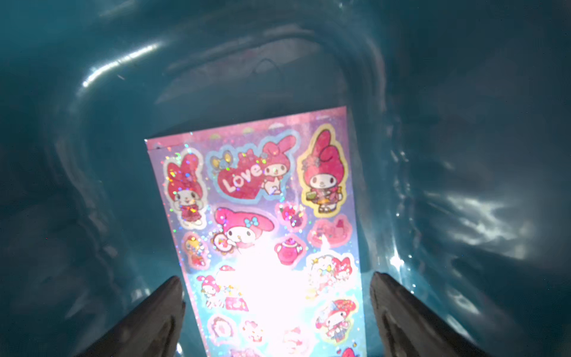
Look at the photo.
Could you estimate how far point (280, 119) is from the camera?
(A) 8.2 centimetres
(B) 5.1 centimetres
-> (A) 8.2 centimetres
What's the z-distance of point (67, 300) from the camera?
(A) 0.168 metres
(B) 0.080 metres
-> (B) 0.080 metres
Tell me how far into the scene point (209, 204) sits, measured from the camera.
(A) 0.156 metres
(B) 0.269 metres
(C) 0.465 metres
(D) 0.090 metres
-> (D) 0.090 metres
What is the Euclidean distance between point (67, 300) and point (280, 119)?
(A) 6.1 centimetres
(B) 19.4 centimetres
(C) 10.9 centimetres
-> (C) 10.9 centimetres
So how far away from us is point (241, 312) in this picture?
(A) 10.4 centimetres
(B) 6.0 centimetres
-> (A) 10.4 centimetres
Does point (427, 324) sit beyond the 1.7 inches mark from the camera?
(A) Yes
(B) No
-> (A) Yes
